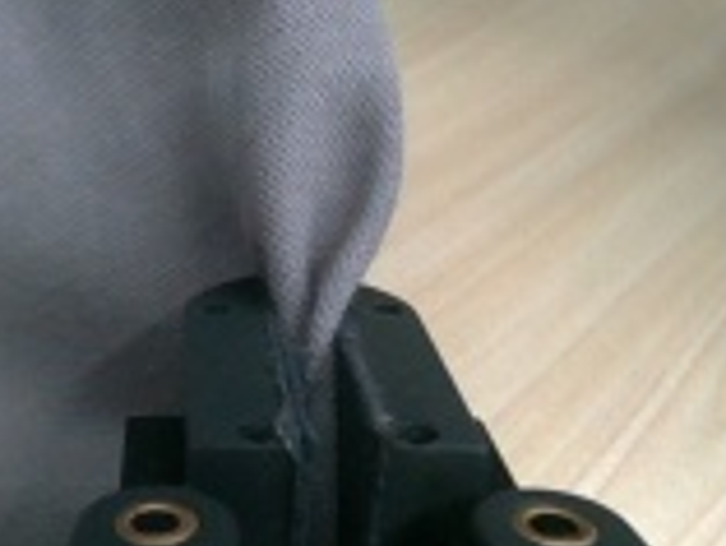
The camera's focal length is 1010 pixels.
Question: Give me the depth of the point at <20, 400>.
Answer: I'd say 166 millimetres.

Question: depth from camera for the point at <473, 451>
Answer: The camera is 81 millimetres from the point at <473, 451>.

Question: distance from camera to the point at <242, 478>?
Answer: 80 millimetres, roughly.

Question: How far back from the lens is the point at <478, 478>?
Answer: The depth is 81 millimetres.

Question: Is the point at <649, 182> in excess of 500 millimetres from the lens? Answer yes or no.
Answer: no

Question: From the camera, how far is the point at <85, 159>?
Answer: It's about 157 millimetres away.

